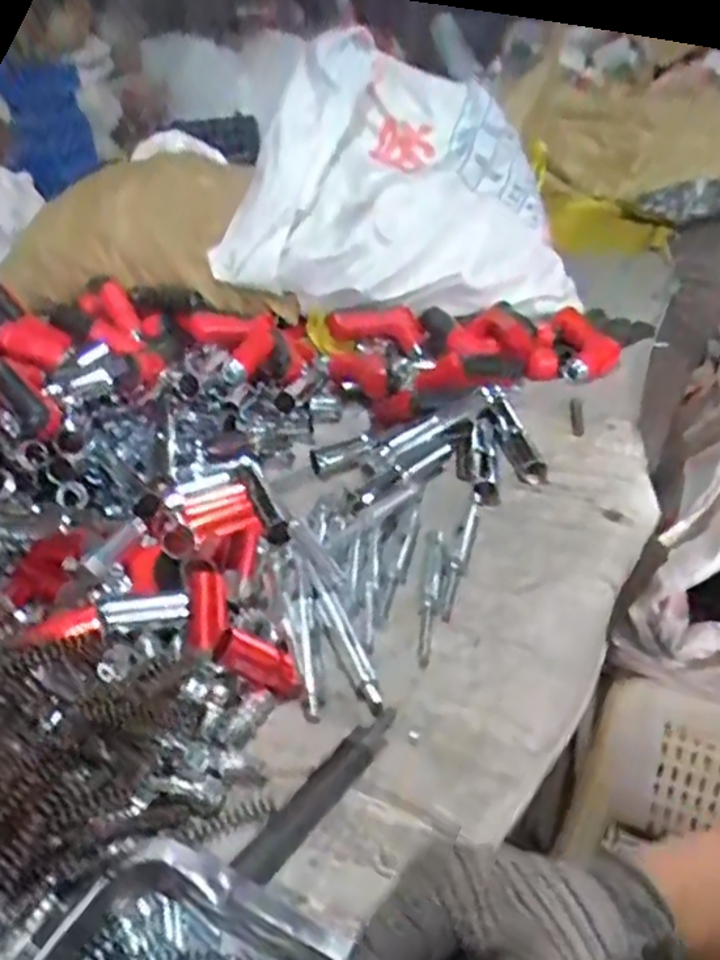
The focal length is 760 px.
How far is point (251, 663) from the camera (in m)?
0.54
